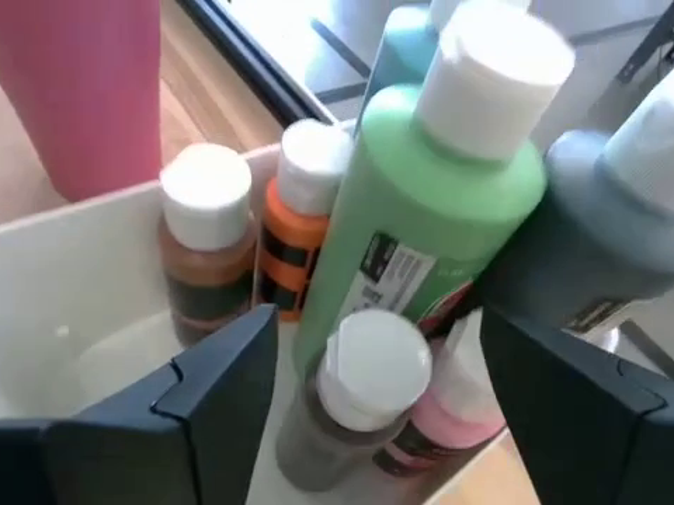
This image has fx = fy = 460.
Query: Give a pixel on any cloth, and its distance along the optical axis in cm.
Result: I don't see any cloth in this image.
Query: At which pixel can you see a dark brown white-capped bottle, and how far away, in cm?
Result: (357, 400), 11 centimetres
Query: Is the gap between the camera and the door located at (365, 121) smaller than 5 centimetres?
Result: There isn't a door in this view.
